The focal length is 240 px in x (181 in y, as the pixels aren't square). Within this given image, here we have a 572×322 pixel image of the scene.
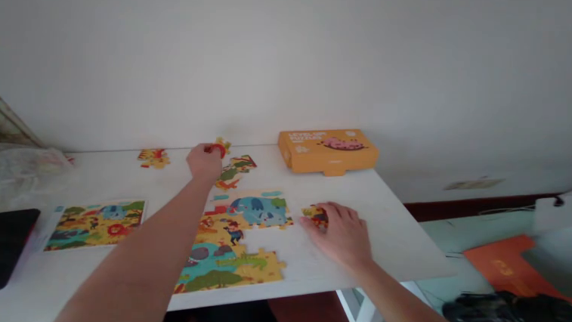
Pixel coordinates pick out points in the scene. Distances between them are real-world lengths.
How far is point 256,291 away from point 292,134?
0.46 metres

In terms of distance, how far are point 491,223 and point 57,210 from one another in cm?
125.5

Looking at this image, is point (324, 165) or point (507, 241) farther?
point (507, 241)

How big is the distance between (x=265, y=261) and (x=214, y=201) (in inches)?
7.25

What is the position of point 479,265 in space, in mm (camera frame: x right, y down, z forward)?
(530, 387, 757)

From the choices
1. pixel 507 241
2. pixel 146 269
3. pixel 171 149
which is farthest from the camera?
pixel 507 241

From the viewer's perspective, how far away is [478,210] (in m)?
1.49

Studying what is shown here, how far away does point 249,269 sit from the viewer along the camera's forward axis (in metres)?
0.40

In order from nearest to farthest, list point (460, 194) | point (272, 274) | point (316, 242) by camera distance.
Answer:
point (272, 274) → point (316, 242) → point (460, 194)

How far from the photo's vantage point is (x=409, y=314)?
33.6cm

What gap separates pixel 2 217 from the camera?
344 millimetres

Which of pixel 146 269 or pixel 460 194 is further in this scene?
pixel 460 194

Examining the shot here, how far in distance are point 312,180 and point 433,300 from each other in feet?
1.71

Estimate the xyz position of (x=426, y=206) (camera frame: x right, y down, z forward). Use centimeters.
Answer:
(70.1, 30.9, 134.2)

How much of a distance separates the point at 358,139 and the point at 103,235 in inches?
25.25

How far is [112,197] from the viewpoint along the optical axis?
0.45 meters

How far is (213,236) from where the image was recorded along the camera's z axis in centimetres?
42.8

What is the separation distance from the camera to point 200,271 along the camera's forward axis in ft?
1.23

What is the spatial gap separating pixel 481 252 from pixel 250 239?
705 mm

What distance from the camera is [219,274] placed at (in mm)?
379

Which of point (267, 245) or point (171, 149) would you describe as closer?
point (267, 245)

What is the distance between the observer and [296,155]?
1.896 ft

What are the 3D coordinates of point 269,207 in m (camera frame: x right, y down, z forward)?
(-0.038, 0.131, 0.503)
